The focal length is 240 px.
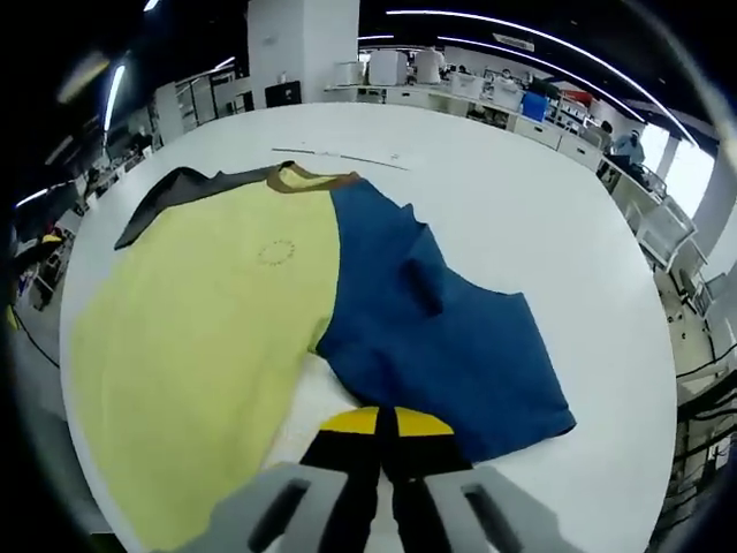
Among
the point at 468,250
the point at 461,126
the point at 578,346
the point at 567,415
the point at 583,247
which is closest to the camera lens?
the point at 567,415

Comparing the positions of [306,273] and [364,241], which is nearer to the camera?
[306,273]

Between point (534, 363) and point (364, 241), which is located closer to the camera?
point (534, 363)

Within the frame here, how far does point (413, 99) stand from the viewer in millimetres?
1596

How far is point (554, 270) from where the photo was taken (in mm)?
201

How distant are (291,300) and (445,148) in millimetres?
409

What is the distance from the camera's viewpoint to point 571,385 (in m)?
0.13

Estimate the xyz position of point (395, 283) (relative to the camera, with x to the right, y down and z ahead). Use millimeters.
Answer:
(10, -8, 175)

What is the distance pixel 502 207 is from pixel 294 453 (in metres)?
0.32

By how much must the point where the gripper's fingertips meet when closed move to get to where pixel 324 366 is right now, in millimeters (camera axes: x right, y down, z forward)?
(-46, -11, 12)

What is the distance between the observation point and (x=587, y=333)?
0.512 feet

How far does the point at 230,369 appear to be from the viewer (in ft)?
0.43

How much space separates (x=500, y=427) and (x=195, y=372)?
197mm

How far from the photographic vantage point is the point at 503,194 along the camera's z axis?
28.8 cm

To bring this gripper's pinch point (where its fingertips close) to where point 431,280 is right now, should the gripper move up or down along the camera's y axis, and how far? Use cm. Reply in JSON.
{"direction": "up", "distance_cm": 6.5}

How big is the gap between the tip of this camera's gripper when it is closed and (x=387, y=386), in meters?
0.009

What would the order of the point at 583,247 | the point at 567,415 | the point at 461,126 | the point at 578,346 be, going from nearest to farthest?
1. the point at 567,415
2. the point at 578,346
3. the point at 583,247
4. the point at 461,126

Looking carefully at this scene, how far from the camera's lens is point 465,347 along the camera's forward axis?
13.7 centimetres

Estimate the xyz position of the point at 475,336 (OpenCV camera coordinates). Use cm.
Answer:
(5.7, 2.6, 14.1)

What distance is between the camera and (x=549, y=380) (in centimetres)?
11.7

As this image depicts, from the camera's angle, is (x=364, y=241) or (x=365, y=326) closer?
(x=365, y=326)

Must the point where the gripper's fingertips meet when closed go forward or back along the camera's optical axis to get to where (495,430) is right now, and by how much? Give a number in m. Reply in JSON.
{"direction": "back", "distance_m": 0.022}

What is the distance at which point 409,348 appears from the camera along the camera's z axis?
0.14 m

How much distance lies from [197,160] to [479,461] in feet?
2.53

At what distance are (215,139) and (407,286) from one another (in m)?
0.88

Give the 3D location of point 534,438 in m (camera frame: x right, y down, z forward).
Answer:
(0.088, 0.082, 0.101)

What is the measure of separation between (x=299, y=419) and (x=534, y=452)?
145 mm
